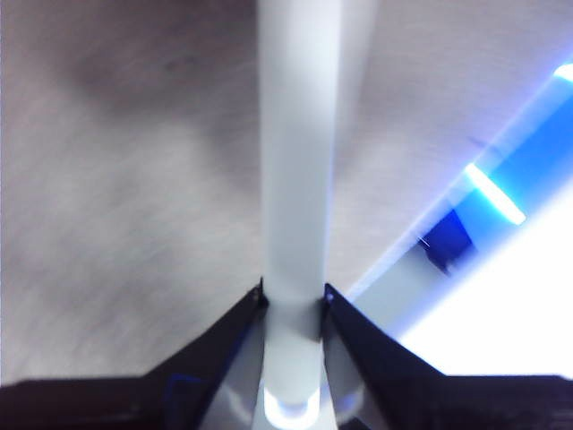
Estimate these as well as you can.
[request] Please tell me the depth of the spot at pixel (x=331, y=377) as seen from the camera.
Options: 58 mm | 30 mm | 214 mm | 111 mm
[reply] 111 mm
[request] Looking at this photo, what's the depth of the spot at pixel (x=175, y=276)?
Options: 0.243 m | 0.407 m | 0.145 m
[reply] 0.243 m
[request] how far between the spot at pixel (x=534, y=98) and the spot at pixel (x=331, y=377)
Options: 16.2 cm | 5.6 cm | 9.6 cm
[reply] 16.2 cm
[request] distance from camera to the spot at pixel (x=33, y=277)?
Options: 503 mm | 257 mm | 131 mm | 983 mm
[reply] 257 mm
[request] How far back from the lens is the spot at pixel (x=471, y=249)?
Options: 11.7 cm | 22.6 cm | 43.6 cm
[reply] 22.6 cm
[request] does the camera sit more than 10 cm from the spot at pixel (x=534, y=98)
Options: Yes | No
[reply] Yes
